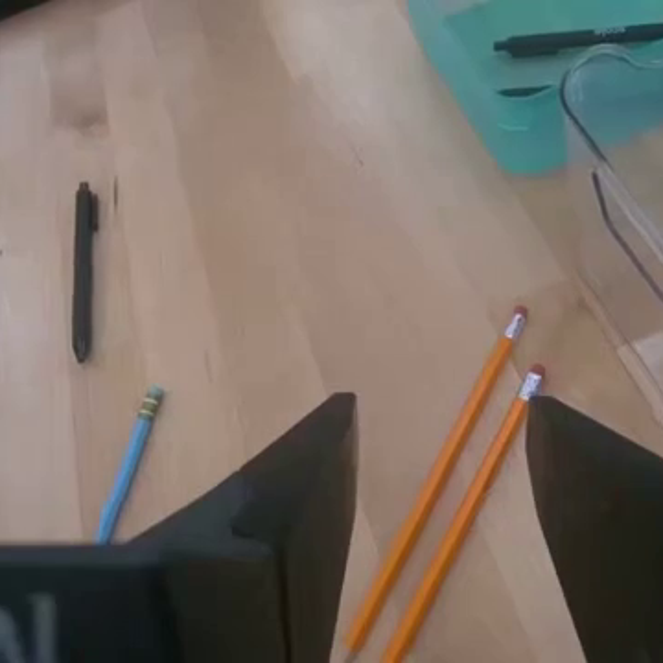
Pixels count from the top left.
What offset, measured in the gripper's frame, separates the fingertips from the teal bin at (x=511, y=129)?
5.2 cm right, 4.5 cm up, 23.4 cm forward
closer to the fingers: the orange pencil at (x=461, y=430) or the blue pencil at (x=150, y=404)
The orange pencil
